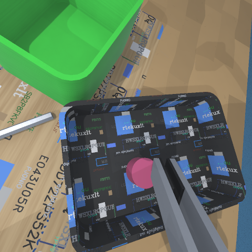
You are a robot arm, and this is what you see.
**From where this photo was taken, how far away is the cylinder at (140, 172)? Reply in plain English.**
Looking through the camera, the cylinder at (140, 172) is about 0.158 metres away.

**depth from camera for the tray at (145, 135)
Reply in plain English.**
From the lens, the tray at (145, 135) is about 0.192 metres away.

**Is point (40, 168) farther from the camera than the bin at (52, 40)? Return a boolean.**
false

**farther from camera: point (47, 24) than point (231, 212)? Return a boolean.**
false

